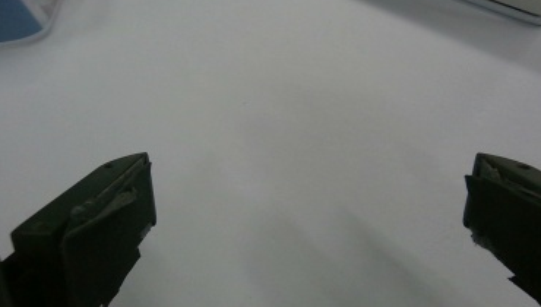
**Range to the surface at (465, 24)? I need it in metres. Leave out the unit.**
0.197

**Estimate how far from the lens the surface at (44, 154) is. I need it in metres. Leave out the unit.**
0.161

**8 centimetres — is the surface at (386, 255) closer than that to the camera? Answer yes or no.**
No

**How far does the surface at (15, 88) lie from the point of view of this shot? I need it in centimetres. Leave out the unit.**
18.7

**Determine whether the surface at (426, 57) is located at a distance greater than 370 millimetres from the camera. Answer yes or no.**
No

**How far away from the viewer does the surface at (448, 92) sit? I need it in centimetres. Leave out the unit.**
16.8

